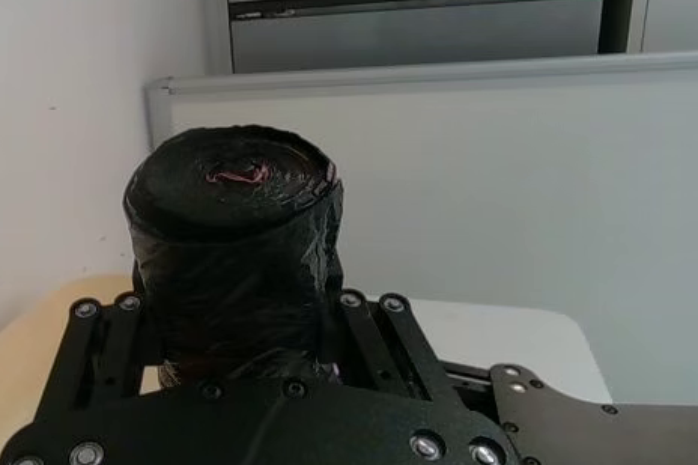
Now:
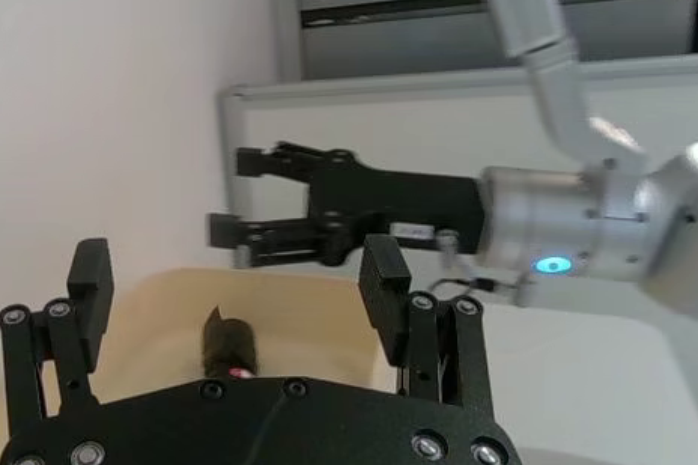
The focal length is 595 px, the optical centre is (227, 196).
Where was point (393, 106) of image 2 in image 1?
[321, 101]
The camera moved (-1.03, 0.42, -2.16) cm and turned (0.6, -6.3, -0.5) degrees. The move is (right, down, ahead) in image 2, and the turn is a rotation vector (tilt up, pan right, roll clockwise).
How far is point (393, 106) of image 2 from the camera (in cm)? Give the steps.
Same point in image 1: (321, 101)
Lens distortion: small
Corrected for the turn = (321, 101) rotated by (-0.6, 6.3, 0.5) degrees = (390, 106)
Parallax in x = 390 − 393 = -3 px, too small to triangulate
Depth by eye ≈ 79.7 cm
